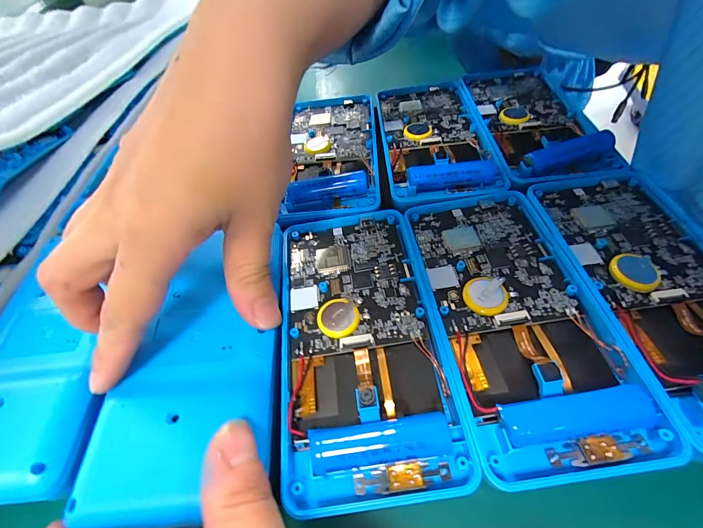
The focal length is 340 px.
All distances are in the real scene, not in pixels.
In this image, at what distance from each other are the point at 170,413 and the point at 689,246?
251 mm

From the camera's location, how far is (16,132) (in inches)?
9.02

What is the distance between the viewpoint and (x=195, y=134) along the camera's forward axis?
4.46 inches

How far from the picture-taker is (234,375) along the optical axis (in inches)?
5.58

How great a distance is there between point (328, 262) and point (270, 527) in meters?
0.116

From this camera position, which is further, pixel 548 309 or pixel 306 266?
pixel 306 266

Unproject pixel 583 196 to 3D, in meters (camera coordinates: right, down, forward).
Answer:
(0.132, -0.038, 0.191)

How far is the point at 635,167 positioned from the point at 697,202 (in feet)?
0.111

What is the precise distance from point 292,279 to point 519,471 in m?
0.128

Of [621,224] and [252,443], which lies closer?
[252,443]

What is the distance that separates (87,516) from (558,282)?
209 millimetres

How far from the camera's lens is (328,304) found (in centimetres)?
16.4

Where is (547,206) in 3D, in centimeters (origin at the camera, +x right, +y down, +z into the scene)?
(11.0, -3.3, 18.9)

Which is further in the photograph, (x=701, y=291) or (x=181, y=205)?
(x=701, y=291)

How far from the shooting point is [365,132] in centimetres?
25.6

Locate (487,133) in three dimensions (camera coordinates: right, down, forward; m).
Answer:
(0.096, -0.092, 0.237)

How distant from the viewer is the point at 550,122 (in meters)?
0.238

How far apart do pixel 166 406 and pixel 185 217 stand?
76 mm

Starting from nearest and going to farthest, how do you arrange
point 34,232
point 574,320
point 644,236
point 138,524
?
point 138,524, point 574,320, point 644,236, point 34,232

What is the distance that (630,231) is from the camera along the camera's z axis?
0.573ft

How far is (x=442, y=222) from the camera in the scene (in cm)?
19.3

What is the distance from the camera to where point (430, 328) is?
153 mm

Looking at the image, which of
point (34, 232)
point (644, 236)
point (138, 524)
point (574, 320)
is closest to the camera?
point (138, 524)
